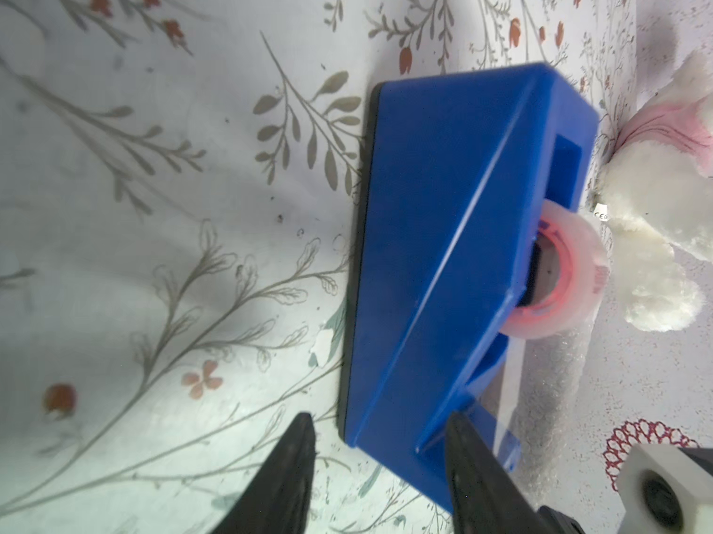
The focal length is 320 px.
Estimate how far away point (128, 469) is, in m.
0.087
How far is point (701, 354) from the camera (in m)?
0.604
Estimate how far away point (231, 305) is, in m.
0.097
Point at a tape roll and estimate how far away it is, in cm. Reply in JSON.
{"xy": [568, 270], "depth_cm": 10.4}
